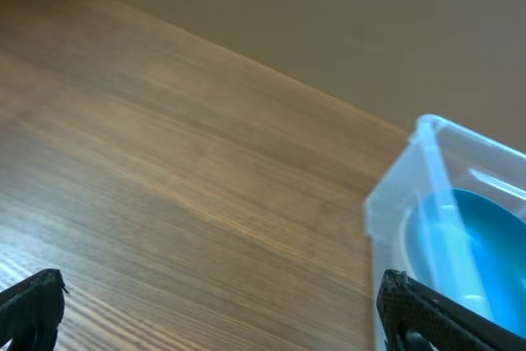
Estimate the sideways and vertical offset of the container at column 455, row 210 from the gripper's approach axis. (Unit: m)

Shift 0.186 m to the right and 0.072 m down.

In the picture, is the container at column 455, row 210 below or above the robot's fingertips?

In the picture, the container at column 455, row 210 is above the robot's fingertips.

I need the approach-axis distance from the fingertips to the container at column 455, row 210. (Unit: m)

Looks like 0.149 m.

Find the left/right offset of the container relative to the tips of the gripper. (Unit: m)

About 0.186 m to the right, I think.

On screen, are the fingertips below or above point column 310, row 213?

In the shot, the fingertips are below point column 310, row 213.

